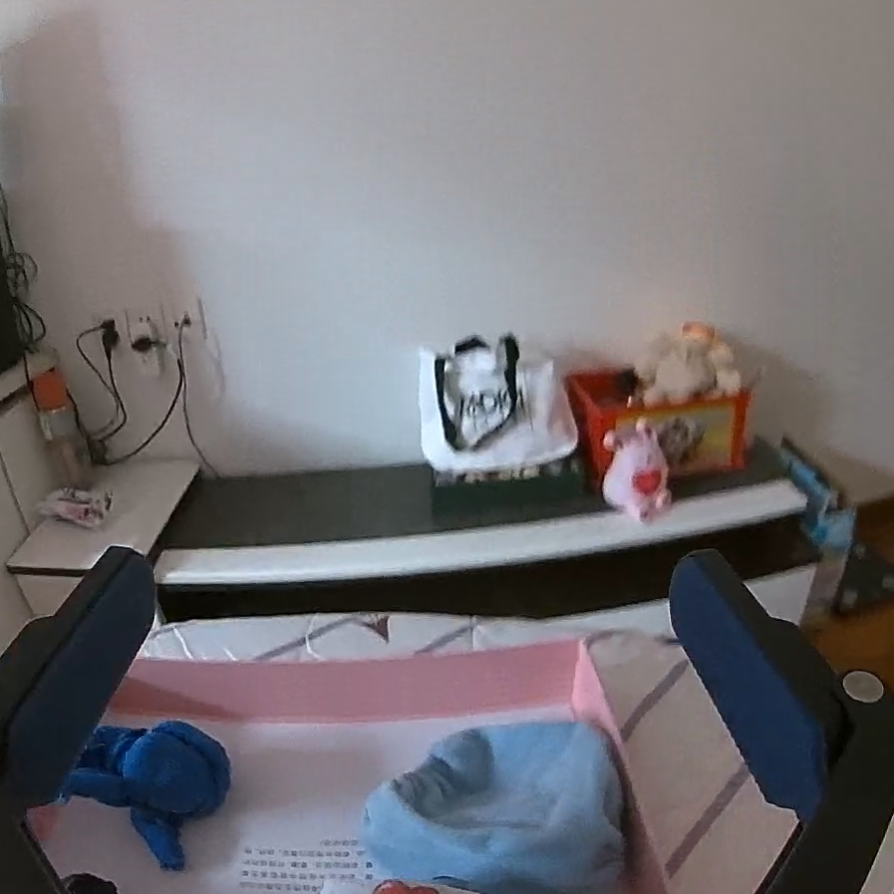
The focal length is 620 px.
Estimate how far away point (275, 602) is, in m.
1.08
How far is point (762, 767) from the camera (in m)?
0.07
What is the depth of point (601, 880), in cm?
17.7
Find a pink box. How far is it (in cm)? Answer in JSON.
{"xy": [302, 729], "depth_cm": 30.2}
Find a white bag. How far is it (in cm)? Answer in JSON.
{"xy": [495, 409], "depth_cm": 118.1}
